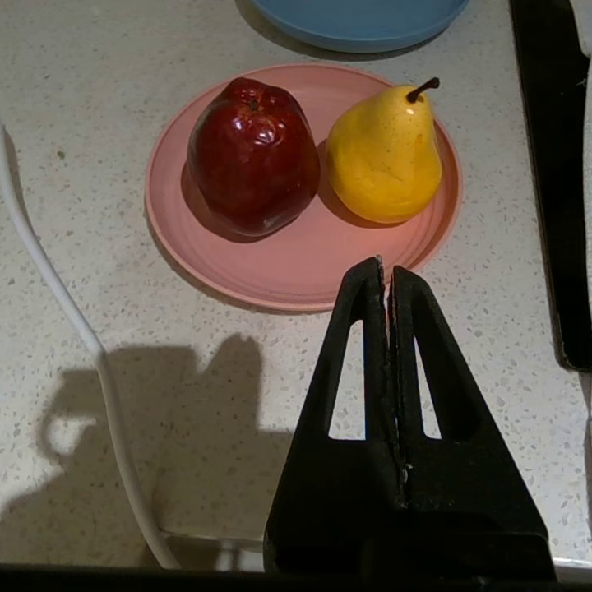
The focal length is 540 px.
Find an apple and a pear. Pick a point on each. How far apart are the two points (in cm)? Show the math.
Apple: pixel (251, 146), depth ≈ 27.1 cm
Pear: pixel (382, 154), depth ≈ 29.1 cm
Gap across the image ≈ 6.9 cm
Depth gap = 29.1 - 27.1 = 2.0 cm
Straight-line distance = √(gap across the image² + depth gap²) = √(6.9² + 2.0²) = 7.2 cm
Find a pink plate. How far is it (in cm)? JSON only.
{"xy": [280, 272], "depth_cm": 32.4}
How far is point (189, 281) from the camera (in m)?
0.322
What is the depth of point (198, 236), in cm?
33.0
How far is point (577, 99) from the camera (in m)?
0.408
